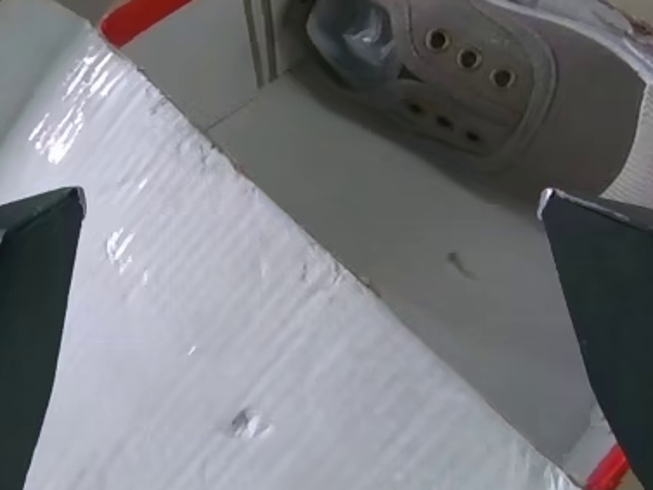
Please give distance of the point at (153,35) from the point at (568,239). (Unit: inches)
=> 7.3
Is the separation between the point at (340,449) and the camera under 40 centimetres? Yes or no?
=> Yes.
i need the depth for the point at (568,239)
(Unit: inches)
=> 3.9
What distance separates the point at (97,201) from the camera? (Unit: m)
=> 0.201
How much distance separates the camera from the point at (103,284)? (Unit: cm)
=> 19.8
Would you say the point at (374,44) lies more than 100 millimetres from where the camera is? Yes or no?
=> Yes.
